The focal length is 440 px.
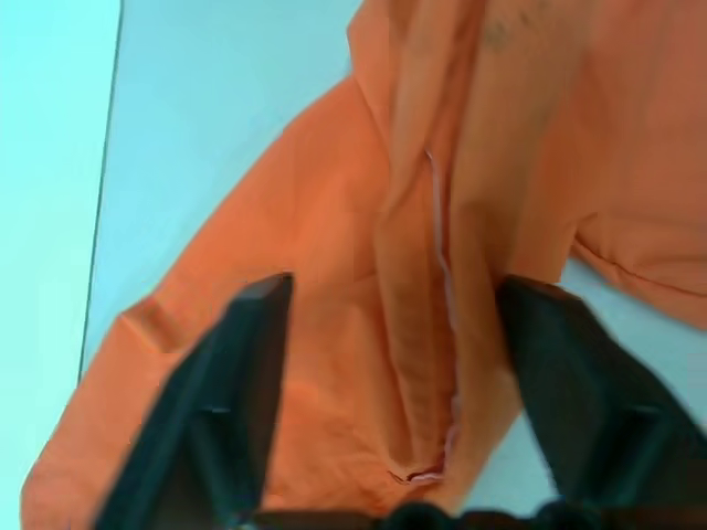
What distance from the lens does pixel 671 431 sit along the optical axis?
62mm

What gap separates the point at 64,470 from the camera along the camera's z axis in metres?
0.191

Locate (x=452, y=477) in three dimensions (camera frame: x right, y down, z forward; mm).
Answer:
(27, 55, 115)

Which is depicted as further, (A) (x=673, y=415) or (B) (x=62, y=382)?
(B) (x=62, y=382)

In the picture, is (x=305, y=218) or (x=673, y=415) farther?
(x=305, y=218)

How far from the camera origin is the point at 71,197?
0.764ft

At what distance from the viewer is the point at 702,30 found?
0.478ft

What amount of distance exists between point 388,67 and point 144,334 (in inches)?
5.52

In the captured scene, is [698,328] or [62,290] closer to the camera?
[698,328]

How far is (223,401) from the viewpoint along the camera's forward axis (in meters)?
0.064

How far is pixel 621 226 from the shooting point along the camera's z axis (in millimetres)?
136

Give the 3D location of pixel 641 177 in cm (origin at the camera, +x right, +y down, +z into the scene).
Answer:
(9.5, -3.0, 14.0)

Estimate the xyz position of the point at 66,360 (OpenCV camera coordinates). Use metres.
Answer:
(-0.140, 0.046, 0.214)

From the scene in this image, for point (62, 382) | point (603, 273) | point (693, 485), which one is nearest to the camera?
point (693, 485)

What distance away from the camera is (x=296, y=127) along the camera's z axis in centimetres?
16.1

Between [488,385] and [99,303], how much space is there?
19.4 cm

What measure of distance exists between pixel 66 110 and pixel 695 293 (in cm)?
30.6

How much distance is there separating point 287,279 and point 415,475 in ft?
0.229

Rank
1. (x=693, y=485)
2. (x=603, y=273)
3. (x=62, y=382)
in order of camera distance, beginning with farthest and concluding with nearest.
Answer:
(x=62, y=382) > (x=603, y=273) > (x=693, y=485)

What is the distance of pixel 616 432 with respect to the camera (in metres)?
0.066

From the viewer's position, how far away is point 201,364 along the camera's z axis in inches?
2.76

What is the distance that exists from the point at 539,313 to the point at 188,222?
17.0cm

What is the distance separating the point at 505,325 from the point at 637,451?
0.115 ft
